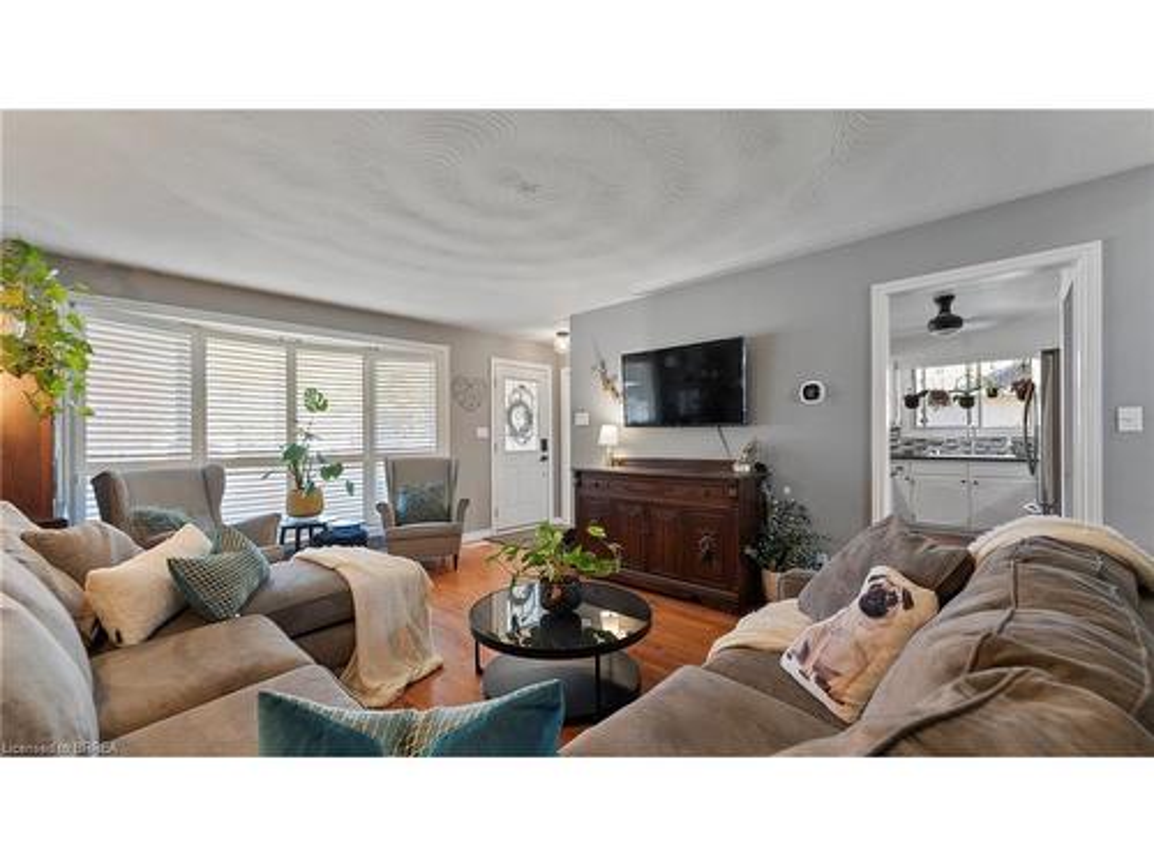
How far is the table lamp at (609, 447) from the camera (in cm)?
402.0
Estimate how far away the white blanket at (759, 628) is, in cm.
156.8
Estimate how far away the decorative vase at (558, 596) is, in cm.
191.3
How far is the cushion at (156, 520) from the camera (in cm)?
254.9
